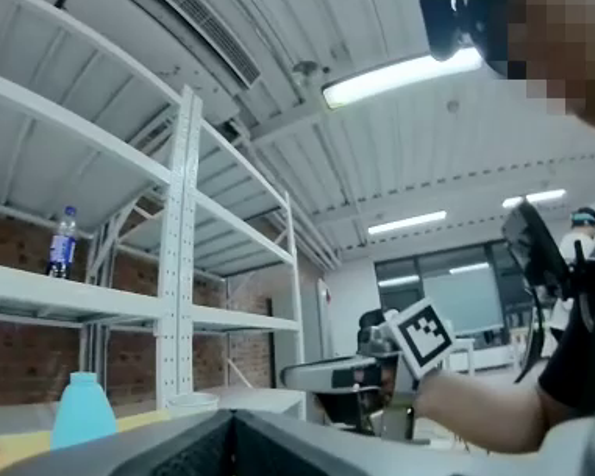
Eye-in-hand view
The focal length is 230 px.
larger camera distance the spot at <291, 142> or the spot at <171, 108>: spot at <291, 142>
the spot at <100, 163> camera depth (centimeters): 54.7
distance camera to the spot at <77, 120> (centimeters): 40.5
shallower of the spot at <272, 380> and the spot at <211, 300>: spot at <211, 300>
